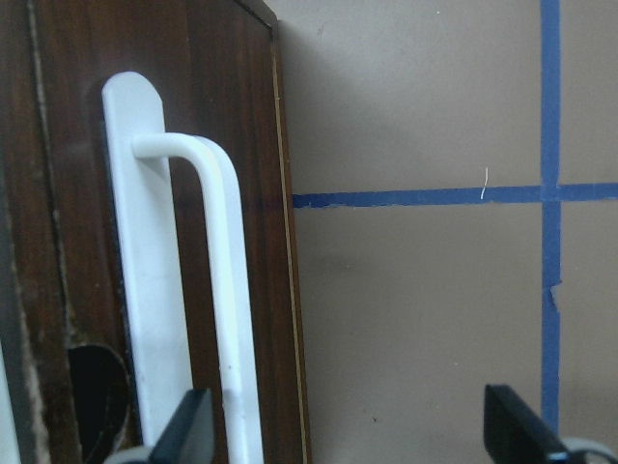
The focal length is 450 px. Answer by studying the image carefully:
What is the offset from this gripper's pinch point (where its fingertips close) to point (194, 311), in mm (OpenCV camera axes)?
(-60, -26, 23)

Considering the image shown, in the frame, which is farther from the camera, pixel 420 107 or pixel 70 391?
pixel 420 107

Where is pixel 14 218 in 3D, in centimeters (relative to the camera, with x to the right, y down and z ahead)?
(-7.6, -0.3, 11.2)

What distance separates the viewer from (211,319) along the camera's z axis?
19.1 centimetres

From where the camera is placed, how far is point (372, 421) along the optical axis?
0.311 meters

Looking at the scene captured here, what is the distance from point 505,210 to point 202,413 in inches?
8.35

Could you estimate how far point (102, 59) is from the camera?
144mm

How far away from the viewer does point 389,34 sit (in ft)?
0.912

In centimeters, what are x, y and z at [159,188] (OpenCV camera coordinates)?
(-5.5, -1.4, 15.9)

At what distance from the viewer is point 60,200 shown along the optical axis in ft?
0.412

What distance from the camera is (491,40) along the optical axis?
26.1 cm

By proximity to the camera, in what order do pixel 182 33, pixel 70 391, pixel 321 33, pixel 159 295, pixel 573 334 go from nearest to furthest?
pixel 70 391 → pixel 159 295 → pixel 182 33 → pixel 573 334 → pixel 321 33

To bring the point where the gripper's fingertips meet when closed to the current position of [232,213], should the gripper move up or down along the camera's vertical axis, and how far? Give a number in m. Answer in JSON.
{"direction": "up", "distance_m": 0.065}

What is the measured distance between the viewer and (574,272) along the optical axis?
0.262 metres

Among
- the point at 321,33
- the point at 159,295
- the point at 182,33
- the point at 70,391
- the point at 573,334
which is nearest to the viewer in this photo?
the point at 70,391

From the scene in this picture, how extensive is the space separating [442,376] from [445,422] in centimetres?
3.2

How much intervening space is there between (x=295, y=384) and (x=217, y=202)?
0.646ft

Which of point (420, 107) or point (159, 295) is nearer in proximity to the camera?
point (159, 295)

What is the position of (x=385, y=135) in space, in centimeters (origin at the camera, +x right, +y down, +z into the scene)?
(4.6, -6.0, 28.6)

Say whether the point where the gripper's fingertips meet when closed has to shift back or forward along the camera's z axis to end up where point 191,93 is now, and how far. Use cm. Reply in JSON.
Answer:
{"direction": "forward", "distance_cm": 3.4}

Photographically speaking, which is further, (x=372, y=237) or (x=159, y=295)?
(x=372, y=237)

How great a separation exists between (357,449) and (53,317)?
257 millimetres

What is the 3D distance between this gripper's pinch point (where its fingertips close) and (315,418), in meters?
0.181

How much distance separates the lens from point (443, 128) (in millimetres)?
275

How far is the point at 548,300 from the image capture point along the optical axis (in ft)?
0.879

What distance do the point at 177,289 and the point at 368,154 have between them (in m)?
0.168

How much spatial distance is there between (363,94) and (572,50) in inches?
4.73
